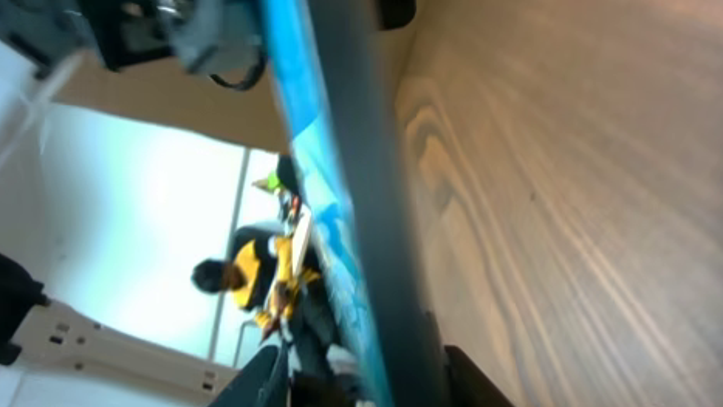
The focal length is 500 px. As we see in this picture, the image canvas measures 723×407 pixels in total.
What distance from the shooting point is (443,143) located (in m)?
0.589

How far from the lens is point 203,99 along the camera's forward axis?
776 millimetres

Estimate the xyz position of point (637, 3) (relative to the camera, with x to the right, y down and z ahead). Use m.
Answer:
(0.175, -0.126, 0.311)

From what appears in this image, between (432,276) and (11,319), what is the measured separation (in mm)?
385

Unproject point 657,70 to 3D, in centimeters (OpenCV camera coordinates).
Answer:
(17.2, -7.8, 28.7)

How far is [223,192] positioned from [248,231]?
234 mm

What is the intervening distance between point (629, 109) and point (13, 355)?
16.36 inches

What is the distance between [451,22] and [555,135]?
1.014ft

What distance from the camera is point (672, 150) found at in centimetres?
26.9

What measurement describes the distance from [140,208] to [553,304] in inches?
101.42

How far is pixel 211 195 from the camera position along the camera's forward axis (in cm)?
255.7

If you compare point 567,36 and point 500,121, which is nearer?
point 567,36

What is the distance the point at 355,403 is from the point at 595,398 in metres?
0.201

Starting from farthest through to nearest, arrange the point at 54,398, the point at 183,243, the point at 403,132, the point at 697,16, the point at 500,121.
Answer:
the point at 183,243 > the point at 403,132 > the point at 500,121 > the point at 54,398 > the point at 697,16

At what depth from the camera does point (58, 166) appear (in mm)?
2509

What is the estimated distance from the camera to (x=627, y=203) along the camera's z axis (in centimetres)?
29.6

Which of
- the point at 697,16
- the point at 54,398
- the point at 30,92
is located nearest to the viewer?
the point at 30,92

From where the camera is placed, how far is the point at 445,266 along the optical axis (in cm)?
53.2

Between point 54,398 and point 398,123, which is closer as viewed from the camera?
point 54,398

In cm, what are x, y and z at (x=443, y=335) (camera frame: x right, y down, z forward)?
(8.3, 13.2, 51.2)

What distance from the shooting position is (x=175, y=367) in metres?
0.376

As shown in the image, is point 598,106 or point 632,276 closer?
point 632,276

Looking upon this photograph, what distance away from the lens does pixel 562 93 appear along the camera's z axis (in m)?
0.376
